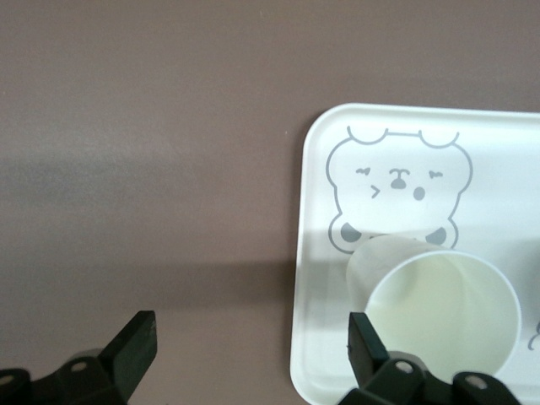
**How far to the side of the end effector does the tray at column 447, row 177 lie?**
Right 0.134 m

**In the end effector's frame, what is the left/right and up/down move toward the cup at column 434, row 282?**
Right 0.121 m and up 0.005 m

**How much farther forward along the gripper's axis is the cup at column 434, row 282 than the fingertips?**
0.061 m

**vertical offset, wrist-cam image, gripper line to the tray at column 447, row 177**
Up 0.076 m

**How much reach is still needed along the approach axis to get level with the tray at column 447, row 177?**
0.072 m

